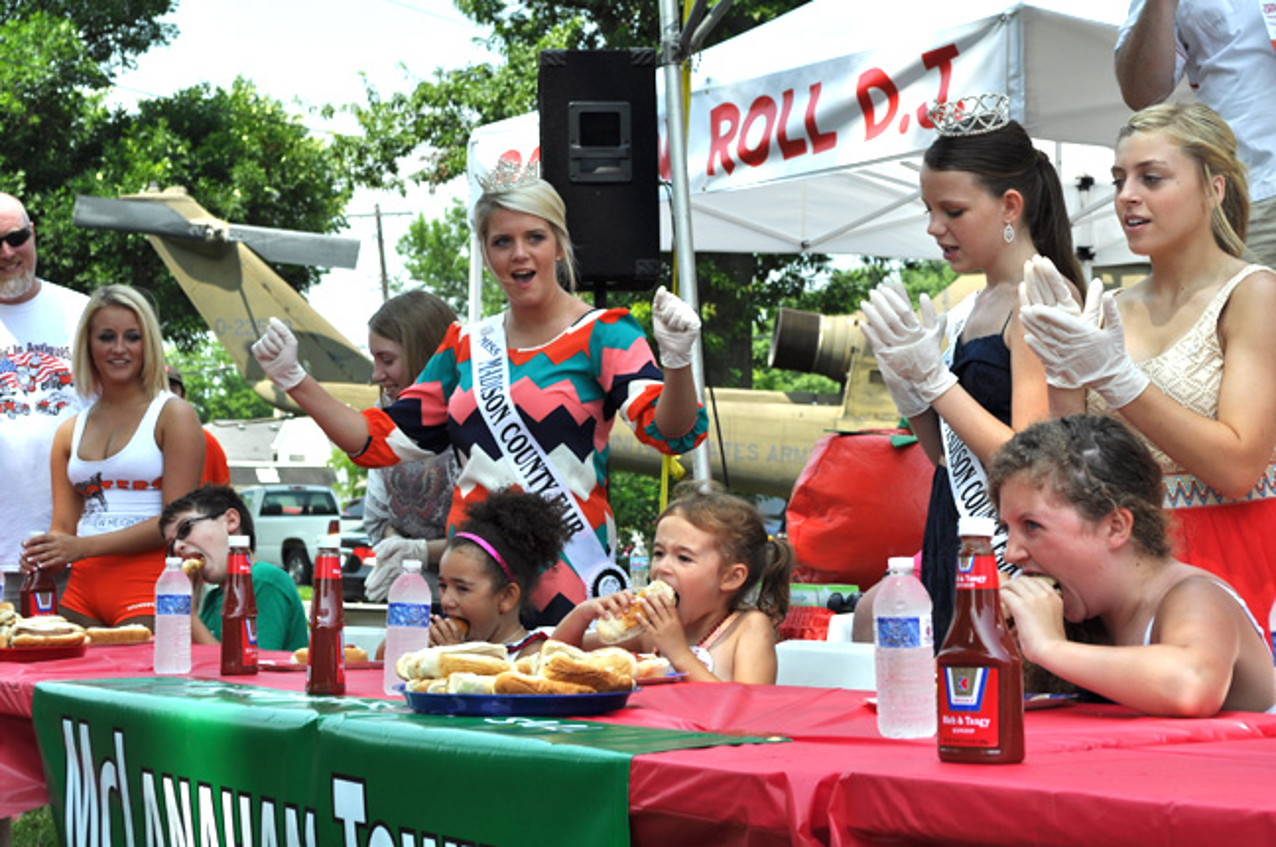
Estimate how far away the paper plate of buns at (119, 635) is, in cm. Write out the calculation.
Endpoints: (88, 637), (152, 633)
Real size ≈ 17.1 cm
Size in the image = sqrt((152 - 88)^2 + (637 - 633)^2) = 64 px
Focal length ≈ 1430 px
Depth = focal length * real size / size in the image = 1430 * 17.1 / 64 = 382.1 cm
